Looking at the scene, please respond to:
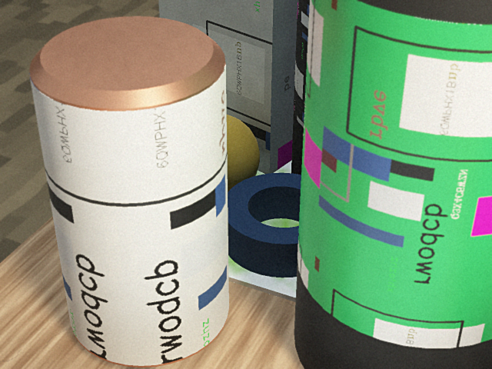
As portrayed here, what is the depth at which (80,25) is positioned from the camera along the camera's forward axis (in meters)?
0.29

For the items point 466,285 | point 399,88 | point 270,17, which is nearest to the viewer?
point 399,88

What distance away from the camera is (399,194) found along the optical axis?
0.24 m

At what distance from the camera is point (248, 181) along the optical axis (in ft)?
1.28

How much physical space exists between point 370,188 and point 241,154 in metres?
0.15

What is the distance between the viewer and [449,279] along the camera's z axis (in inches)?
10.06

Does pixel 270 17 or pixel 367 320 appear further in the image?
pixel 270 17

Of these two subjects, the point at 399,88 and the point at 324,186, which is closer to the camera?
the point at 399,88

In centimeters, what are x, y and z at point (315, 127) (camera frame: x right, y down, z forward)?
(2.2, -1.8, 25.9)

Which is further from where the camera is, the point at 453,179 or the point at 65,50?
the point at 65,50

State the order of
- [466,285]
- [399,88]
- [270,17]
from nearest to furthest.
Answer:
[399,88]
[466,285]
[270,17]

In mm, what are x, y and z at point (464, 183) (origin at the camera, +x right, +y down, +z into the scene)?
(63, 0, 235)

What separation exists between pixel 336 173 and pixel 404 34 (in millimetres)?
55

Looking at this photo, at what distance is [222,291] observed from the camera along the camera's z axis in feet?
1.06

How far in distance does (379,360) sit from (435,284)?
0.132ft

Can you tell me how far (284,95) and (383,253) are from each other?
169 mm

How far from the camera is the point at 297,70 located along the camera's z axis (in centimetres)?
38.4

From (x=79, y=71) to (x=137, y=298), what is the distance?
0.09 m

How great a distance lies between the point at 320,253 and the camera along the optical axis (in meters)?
0.28

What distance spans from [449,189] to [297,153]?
172mm

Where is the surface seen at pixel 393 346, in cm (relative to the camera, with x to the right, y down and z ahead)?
(5.0, 5.4, 27.5)

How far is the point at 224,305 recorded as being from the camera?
330mm

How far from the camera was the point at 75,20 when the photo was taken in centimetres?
241.6
